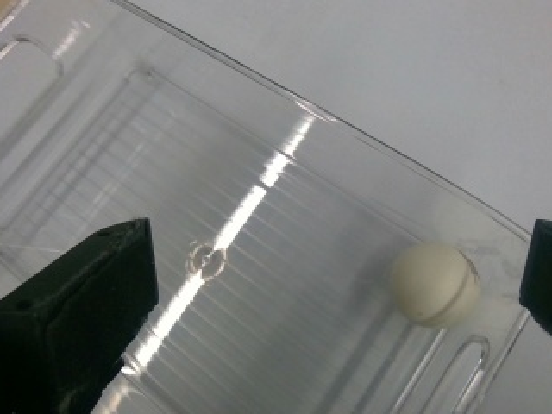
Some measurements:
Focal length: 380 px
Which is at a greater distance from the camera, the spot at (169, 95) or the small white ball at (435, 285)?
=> the spot at (169, 95)
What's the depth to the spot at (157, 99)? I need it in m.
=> 0.254 meters
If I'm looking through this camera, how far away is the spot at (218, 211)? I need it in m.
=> 0.227 meters
